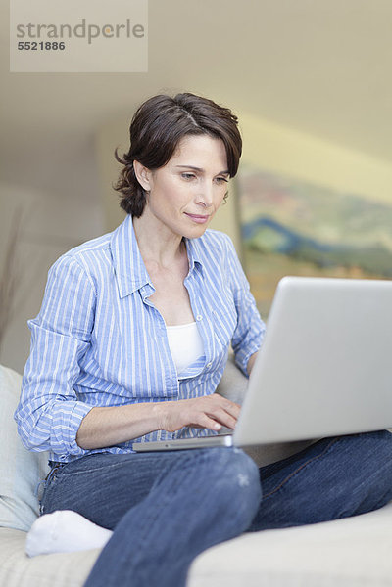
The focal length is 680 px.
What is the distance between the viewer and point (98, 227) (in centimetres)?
677

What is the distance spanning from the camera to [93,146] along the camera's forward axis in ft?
17.8

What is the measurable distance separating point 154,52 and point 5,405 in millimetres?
2848

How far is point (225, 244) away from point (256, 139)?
3.16 m

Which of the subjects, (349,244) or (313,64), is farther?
(349,244)

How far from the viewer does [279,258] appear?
4938mm

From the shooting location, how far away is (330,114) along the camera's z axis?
479cm

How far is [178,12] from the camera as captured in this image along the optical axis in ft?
11.6

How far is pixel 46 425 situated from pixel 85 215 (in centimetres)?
554

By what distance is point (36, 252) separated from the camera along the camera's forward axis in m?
6.16

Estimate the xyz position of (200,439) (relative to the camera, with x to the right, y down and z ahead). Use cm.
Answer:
(1, 25, 114)

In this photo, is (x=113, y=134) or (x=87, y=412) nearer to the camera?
(x=87, y=412)

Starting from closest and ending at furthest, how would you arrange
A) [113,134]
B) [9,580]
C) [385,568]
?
[385,568], [9,580], [113,134]

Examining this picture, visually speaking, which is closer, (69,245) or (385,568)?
(385,568)

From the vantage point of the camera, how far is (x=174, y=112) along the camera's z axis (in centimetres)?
154

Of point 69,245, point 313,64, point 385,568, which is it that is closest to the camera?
point 385,568

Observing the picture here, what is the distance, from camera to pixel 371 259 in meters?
5.24

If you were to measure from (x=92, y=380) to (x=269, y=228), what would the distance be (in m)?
3.57

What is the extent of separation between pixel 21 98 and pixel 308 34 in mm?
1920

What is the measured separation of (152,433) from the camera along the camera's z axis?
1457 millimetres

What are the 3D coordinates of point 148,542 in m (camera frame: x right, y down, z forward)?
(-0.06, 0.34, 0.92)

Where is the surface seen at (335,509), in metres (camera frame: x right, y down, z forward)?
(0.26, 0.41, 1.27)

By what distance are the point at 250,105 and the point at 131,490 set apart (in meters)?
3.85
